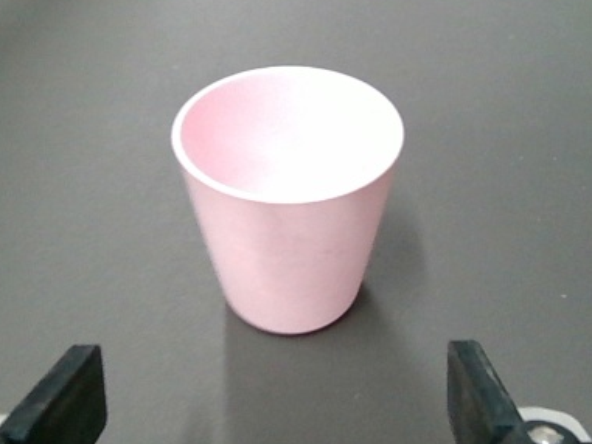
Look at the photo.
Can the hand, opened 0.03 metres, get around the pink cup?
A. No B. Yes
A
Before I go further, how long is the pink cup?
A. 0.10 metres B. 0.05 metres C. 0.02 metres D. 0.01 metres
A
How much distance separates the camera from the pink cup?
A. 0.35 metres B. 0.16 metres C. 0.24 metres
C
